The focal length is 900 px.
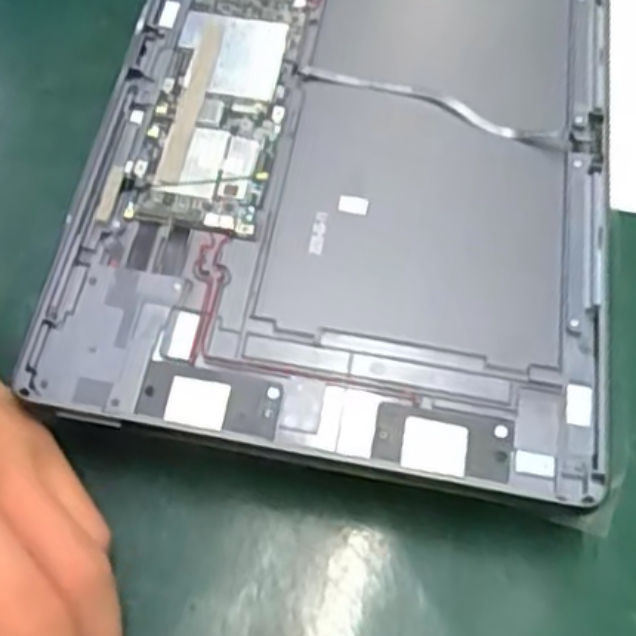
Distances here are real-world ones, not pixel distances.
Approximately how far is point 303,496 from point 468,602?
0.055 metres

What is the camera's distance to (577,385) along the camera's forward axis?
0.880ft

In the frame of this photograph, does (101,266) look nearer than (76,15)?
Yes

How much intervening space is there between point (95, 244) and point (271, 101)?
8.3 centimetres

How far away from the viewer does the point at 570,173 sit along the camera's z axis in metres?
0.303

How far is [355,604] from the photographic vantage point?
260 mm

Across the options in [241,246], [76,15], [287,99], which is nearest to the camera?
[241,246]

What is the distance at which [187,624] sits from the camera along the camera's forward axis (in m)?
0.255

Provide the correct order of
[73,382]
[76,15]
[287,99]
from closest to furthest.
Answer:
[73,382], [287,99], [76,15]

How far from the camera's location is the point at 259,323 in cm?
27.2

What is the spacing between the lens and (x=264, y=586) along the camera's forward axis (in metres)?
0.262

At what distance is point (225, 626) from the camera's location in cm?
25.6

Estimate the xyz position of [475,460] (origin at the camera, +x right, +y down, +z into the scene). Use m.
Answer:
(0.043, 0.039, 0.254)

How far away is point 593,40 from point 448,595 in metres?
0.199

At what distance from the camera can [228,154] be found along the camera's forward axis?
0.986 ft

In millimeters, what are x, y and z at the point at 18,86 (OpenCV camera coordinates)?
(-202, -156, 584)

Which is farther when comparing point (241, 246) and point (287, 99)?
point (287, 99)

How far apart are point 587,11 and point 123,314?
0.677 feet

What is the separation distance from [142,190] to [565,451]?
152 millimetres

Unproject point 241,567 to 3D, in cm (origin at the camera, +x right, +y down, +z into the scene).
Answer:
(-2.3, 7.2, 26.4)

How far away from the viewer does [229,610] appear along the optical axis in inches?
10.15

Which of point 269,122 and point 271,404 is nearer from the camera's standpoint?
point 271,404
